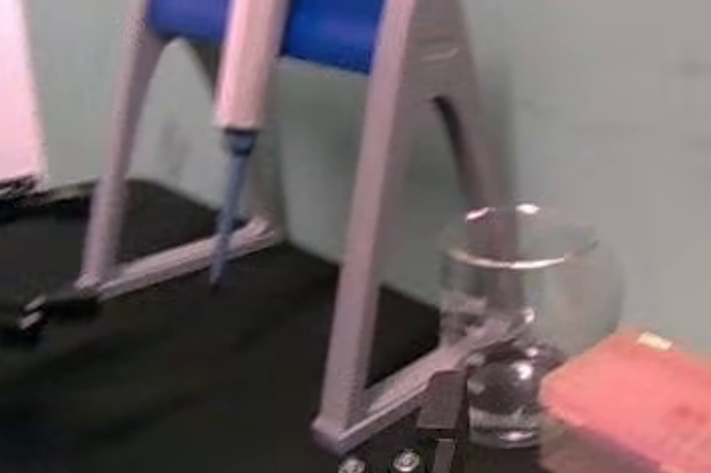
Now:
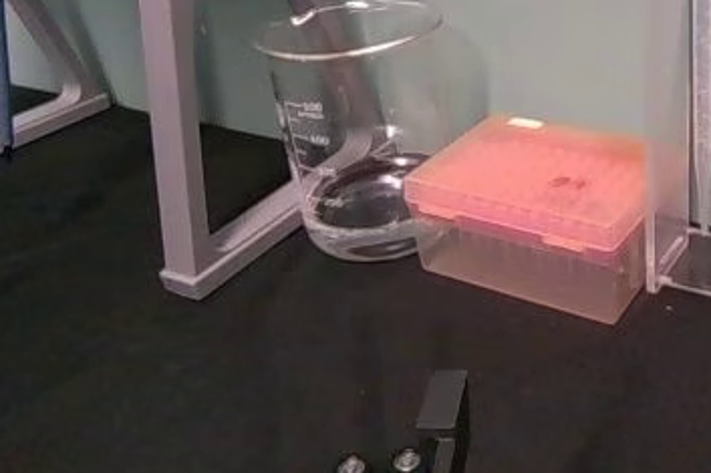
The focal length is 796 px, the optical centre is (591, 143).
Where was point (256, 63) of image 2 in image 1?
[421, 231]
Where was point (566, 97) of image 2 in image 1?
[694, 325]
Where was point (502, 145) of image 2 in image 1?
[632, 363]
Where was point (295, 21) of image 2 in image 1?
[470, 215]
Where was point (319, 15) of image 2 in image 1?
[491, 213]
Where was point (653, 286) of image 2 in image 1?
out of view
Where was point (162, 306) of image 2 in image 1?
[307, 456]
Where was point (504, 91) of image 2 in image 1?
[638, 301]
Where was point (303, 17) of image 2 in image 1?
[477, 212]
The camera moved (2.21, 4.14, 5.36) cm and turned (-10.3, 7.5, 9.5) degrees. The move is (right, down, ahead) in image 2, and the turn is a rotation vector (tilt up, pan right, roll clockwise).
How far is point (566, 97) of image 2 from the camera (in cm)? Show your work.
In image 1: (694, 325)
Lens distortion: small
Corrected for the turn = (694, 325) rotated by (10.3, -7.5, -9.5) degrees = (604, 168)
Shift in y = 168 - 97 = 71 px
Pixels from centre = 168 - 143 = 25 px
Depth = (focal length * move down - pixels from centre * move ahead) / shift = (796 * 4.14 - 25 * 5.36) / 71 = (3295.44 - 134) / 71 = 3161.44 / 71 = 44.5 cm
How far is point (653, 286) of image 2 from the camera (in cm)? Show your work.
In image 1: out of view, so can't triangulate
Estimated depth: about 38.0 cm
